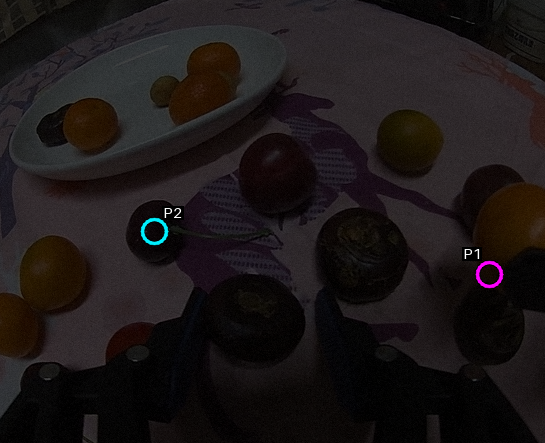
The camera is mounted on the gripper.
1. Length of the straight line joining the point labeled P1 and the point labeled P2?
13.3 cm.
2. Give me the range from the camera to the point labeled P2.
13.1 cm.
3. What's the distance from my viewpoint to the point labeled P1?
7.5 cm.
